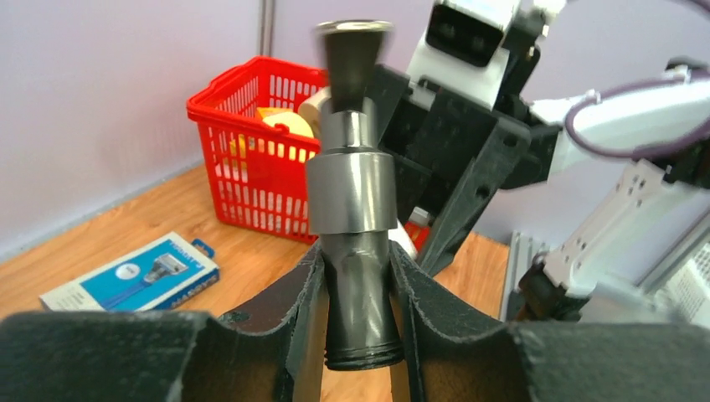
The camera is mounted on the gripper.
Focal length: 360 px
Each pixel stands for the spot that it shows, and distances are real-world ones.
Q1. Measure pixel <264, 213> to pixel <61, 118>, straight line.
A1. 33.9 centimetres

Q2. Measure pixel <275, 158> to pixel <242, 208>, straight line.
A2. 13.7 centimetres

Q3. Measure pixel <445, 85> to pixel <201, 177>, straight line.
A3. 69.2 centimetres

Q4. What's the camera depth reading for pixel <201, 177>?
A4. 78.9 centimetres

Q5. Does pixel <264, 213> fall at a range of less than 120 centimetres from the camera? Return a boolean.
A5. true

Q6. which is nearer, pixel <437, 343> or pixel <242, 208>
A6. pixel <437, 343>

